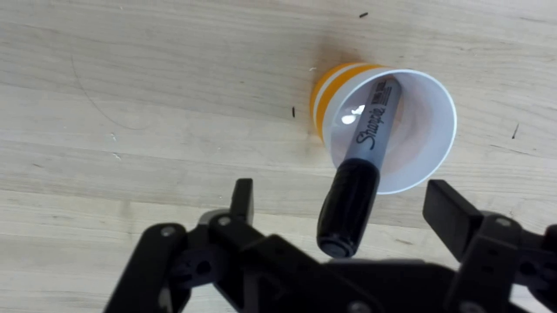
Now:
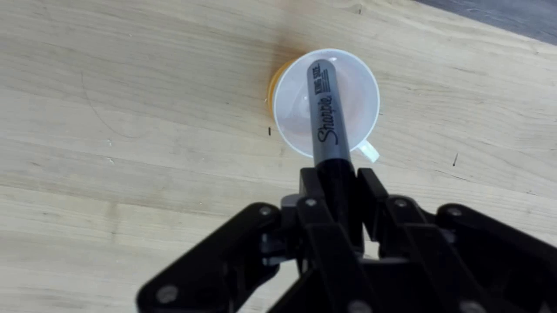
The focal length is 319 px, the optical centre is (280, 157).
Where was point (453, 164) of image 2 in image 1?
[512, 136]
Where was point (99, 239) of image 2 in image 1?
[116, 239]
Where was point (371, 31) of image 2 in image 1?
out of view
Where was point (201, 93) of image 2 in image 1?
[211, 72]
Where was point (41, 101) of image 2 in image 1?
[31, 95]
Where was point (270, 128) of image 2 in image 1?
[293, 108]
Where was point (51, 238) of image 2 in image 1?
[65, 241]
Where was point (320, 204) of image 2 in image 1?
on the gripper
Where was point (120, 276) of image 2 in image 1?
hidden
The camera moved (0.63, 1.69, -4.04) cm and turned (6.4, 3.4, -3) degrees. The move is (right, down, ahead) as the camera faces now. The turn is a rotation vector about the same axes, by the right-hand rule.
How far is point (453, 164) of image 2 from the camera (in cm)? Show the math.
In image 1: (512, 136)
Lens distortion: small
Corrected for the turn = (512, 136) rotated by (-6.4, -3.4, 3) degrees = (484, 183)
Disparity in x = 484 − 453 = 31 px
Pixels from centre = 484 − 280 = 204 px
Depth = (focal length × move right − pixels from centre × move ahead) / disparity = (319 × 0.63 − 204 × (-4.04)) / 31 = (200.97 − (-824.16)) / 31 = 1025.13 / 31 = 33.1 cm
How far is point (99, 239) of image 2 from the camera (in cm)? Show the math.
In image 1: (116, 239)
Lens distortion: small
Corrected for the turn = (116, 239) rotated by (-6.4, -3.4, 3) degrees = (79, 272)
Disparity in y = 272 − 239 = 33 px
Pixels from centre = 272 − 157 = 115 px
Depth = (focal length × move down − pixels from centre × move ahead) / disparity = (319 × 1.69 − 115 × (-4.04)) / 33 = (539.11 − (-464.6)) / 33 = 1003.71 / 33 = 30.4 cm
